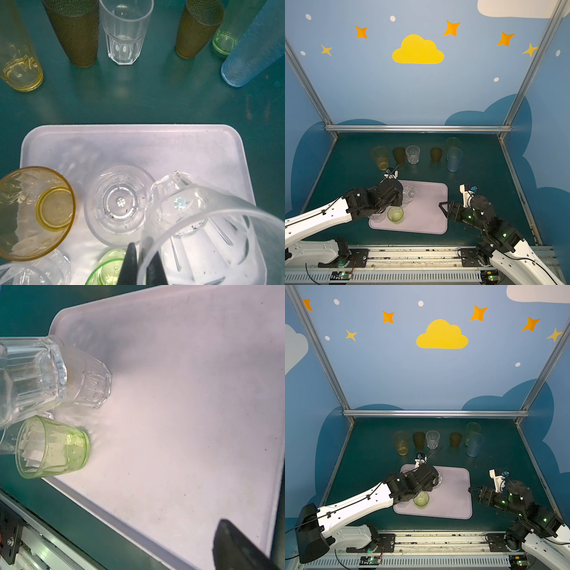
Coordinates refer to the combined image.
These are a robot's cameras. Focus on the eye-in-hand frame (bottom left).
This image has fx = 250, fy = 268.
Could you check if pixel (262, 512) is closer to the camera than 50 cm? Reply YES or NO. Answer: YES
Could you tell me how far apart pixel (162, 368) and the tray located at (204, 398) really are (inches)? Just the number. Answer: 2.4
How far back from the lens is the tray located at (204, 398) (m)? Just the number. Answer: 0.267
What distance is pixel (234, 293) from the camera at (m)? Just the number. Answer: 0.257
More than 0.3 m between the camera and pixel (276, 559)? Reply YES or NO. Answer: NO
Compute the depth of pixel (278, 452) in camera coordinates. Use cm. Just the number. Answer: 22.8
